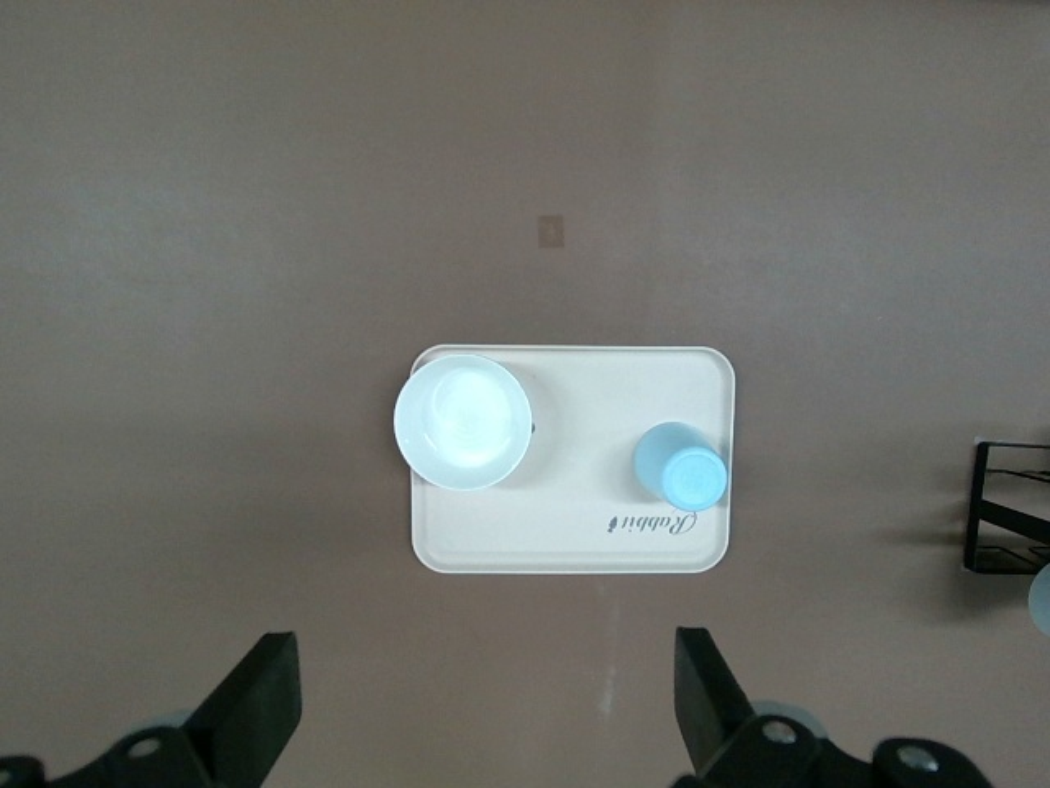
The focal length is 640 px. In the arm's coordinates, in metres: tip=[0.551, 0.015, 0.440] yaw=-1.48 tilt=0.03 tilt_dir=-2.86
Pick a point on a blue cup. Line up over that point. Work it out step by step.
Blue cup: at (681, 468)
Going straight down, the gripper lands at: (516, 417)
Gap right in the picture ≈ 0.136 m
Gap up in the picture ≈ -0.038 m
Picture right, in the arm's axes = (cos(yaw), sin(yaw)) = (cos(-1.48), sin(-1.48)) = (0.091, -0.996)
Picture up, in the arm's axes = (-sin(yaw), cos(yaw)) = (0.996, 0.091)
Move = gap right * picture right + gap up * picture up = 0.136 * (0.091, -0.996) + (-0.038) * (0.996, 0.091) = (-0.025, -0.139) m
Target = tip + move = (0.551, 0.015) + (-0.025, -0.139) = (0.526, -0.124) m
Distance to move = sqrt((-0.025)^2 + (-0.139)^2) = 0.141 m
Lined up already (within 0.02 m)? 0.141 >= 0.02, so no
